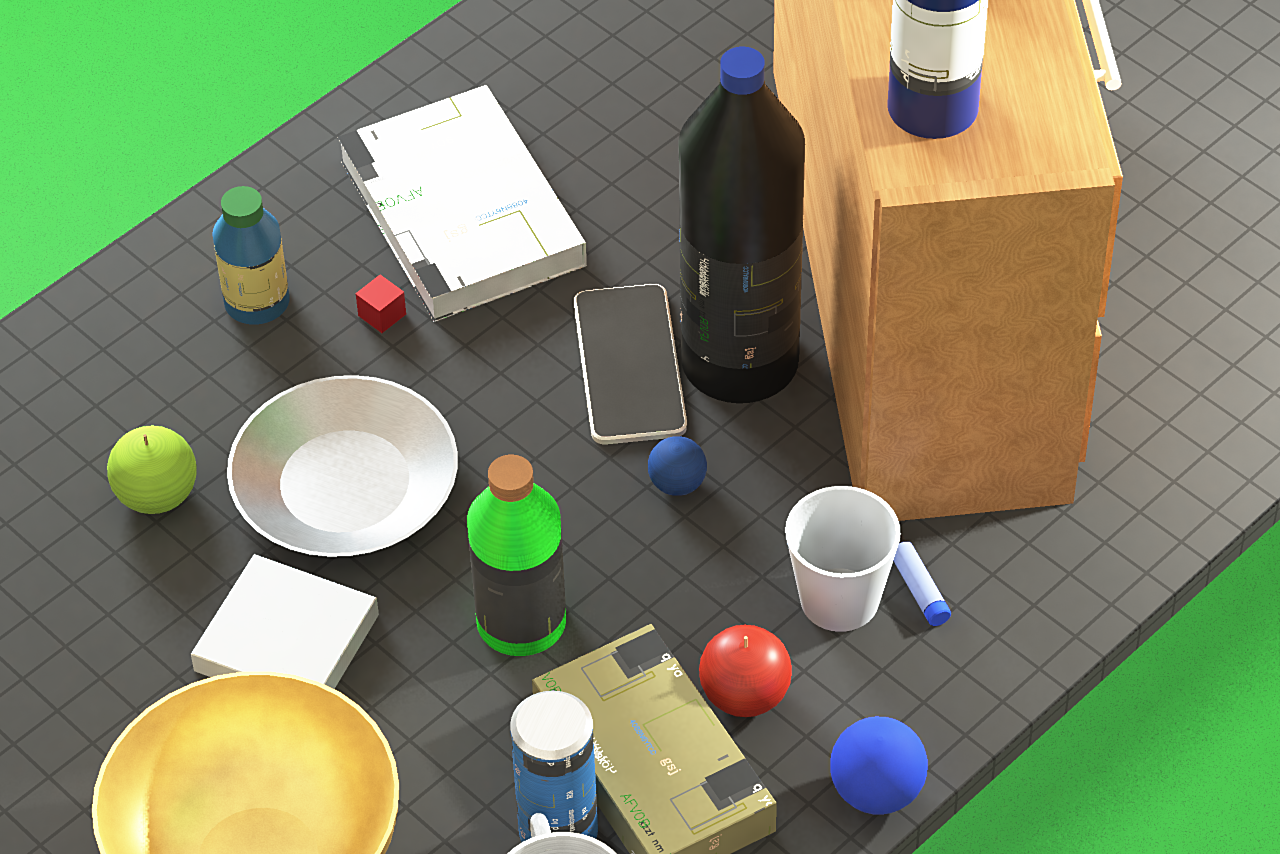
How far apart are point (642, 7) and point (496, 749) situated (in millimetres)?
727

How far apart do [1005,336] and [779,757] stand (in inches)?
12.79

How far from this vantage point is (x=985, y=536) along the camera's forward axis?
248.9 centimetres

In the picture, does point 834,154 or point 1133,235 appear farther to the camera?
point 1133,235

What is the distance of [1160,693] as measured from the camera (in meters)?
3.448

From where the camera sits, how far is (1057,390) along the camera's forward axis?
2.403 meters

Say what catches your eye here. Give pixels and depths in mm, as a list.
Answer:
- cup [841, 554]: 2459 mm

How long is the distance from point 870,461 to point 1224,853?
1.047 m

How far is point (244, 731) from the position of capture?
235.2cm

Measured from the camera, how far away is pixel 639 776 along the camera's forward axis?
232.3cm

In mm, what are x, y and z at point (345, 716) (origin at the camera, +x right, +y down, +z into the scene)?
(-197, 193, 2324)

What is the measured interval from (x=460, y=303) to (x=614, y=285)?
11.8 cm

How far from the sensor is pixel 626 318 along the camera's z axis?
2.613 metres

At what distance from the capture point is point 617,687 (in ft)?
7.770

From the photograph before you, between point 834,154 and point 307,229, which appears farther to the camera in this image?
point 307,229

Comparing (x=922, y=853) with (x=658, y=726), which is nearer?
(x=658, y=726)

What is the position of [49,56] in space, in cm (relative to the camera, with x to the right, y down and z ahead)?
(-68.4, -42.9, 403.2)

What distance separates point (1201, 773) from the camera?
133.38 inches
